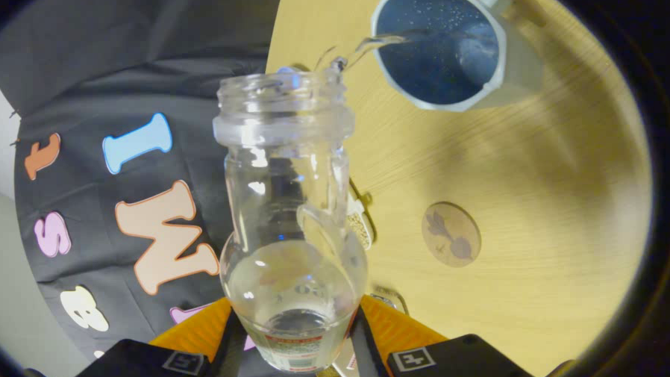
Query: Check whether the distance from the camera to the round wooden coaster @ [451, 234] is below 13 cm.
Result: no
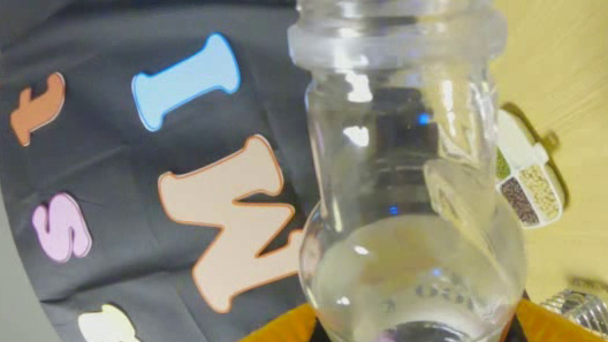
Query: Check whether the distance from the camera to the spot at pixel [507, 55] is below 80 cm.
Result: yes
